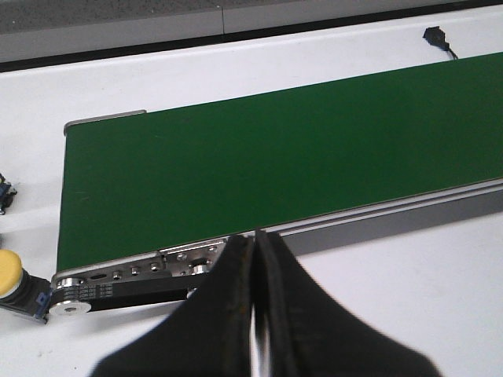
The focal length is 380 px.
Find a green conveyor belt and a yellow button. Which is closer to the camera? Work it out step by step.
Green conveyor belt: pixel (167, 178), depth ≈ 33.7 cm
Yellow button: pixel (11, 267), depth ≈ 28.5 cm
Comparison: 28.5 < 33.7
Answer: yellow button
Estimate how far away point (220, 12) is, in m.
0.518
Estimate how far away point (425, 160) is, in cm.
34.4
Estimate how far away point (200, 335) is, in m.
0.067
